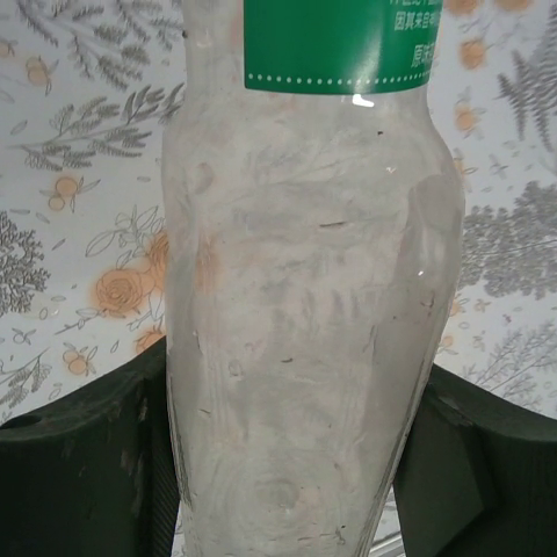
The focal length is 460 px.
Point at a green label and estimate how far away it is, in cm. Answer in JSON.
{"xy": [339, 45], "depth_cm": 6.0}
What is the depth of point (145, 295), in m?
0.279
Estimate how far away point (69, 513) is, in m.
0.062
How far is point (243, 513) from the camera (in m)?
0.096
